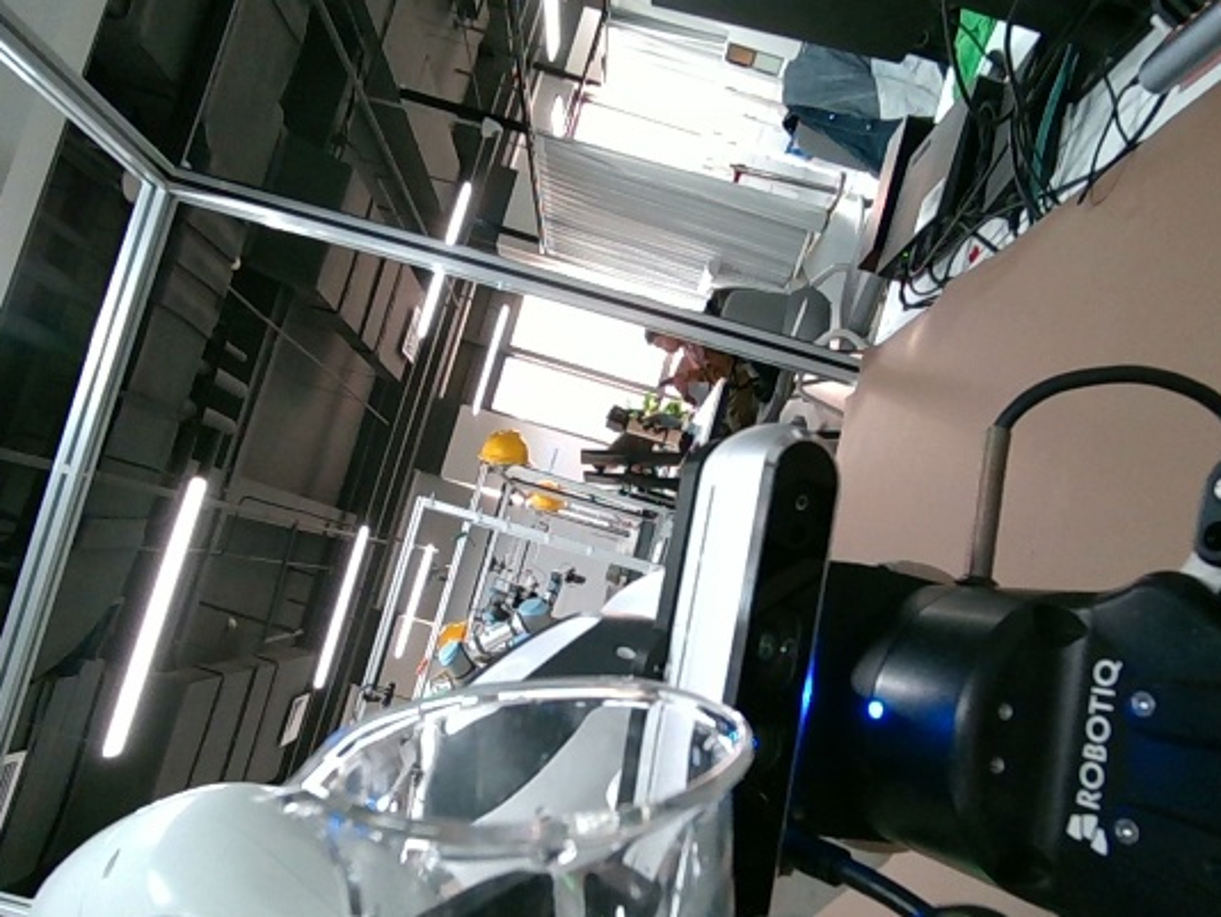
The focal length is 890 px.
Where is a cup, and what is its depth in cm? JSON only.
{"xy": [527, 835], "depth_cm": 9.4}
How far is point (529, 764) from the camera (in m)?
0.137
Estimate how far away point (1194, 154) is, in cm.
62.8
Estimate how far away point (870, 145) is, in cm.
253.3
